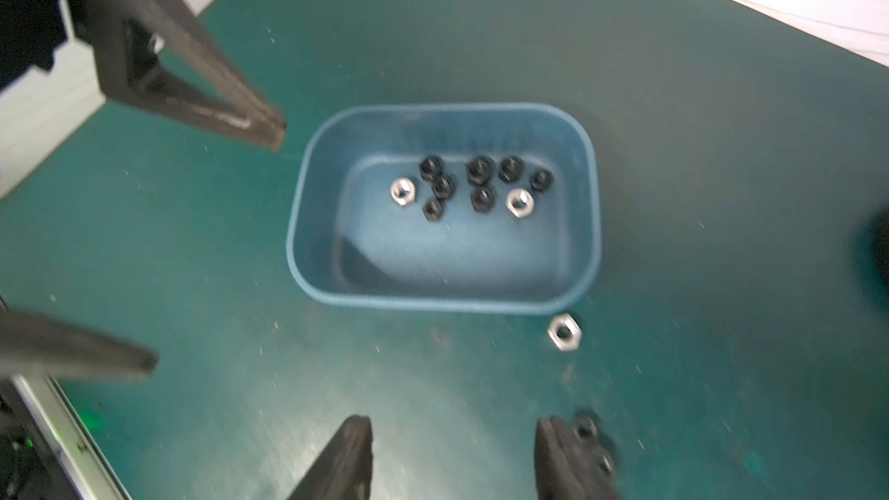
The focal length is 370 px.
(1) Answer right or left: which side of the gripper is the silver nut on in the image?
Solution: Right
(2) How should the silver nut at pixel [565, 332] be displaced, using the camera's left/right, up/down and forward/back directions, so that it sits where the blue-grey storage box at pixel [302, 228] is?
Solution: 22.8 centimetres left; 8.4 centimetres up; 0.2 centimetres forward
